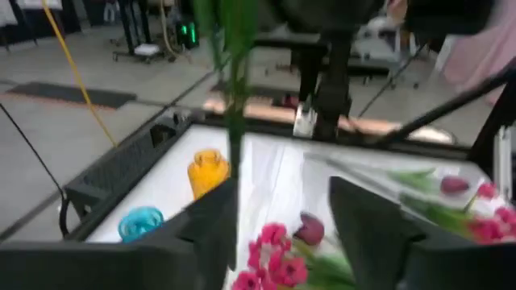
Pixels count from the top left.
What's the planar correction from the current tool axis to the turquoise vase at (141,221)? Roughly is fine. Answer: Left by 14 centimeters, down by 12 centimeters.
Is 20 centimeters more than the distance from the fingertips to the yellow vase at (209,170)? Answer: No.
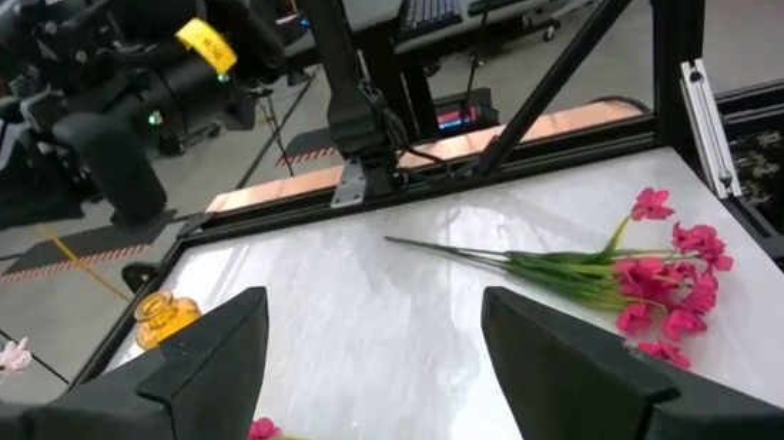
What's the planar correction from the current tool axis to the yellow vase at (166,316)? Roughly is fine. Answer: Left by 19 centimeters, down by 20 centimeters.
